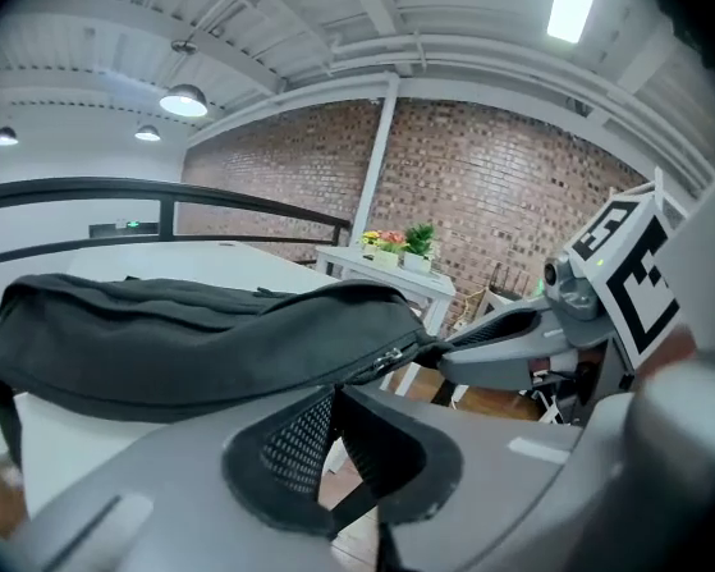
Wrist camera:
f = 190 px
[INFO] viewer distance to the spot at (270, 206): 104.4 centimeters
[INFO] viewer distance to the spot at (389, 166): 170.2 centimeters
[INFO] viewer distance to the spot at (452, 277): 163.8 centimeters
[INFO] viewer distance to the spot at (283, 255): 239.0 centimeters
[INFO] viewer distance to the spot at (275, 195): 233.5 centimeters
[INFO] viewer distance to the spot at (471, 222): 150.5 centimeters
